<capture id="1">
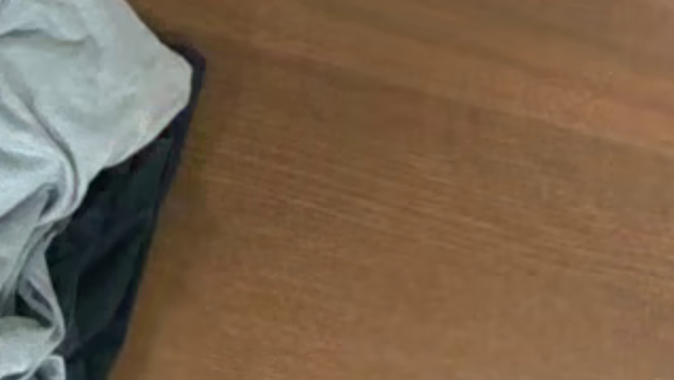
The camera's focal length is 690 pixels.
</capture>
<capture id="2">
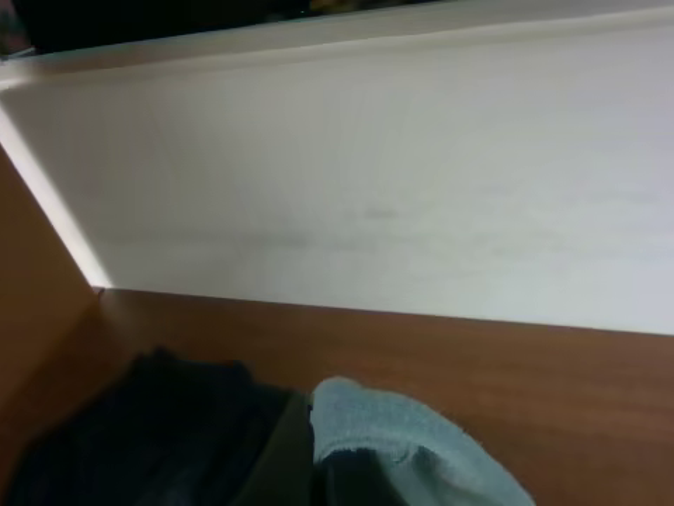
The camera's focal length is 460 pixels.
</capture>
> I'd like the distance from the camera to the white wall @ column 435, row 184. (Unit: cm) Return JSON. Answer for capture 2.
{"result_cm": 51.8}
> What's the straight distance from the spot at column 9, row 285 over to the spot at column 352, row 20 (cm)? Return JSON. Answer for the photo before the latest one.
{"result_cm": 28.0}
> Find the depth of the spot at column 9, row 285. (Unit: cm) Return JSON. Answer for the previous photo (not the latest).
{"result_cm": 33.9}
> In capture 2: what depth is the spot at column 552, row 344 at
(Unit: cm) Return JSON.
{"result_cm": 57.9}
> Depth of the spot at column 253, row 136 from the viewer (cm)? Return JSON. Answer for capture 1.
{"result_cm": 45.2}
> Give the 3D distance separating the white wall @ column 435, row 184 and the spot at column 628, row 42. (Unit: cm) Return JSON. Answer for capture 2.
{"result_cm": 21.2}
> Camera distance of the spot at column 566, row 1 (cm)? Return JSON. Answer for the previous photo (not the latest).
{"result_cm": 51.7}
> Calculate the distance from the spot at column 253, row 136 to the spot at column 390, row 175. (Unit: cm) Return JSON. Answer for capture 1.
{"result_cm": 9.5}
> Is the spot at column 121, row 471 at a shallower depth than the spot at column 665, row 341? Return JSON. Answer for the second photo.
{"result": true}
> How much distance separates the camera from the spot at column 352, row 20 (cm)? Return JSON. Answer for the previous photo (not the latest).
{"result_cm": 48.4}
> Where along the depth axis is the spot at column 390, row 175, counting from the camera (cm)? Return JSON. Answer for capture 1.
{"result_cm": 46.1}
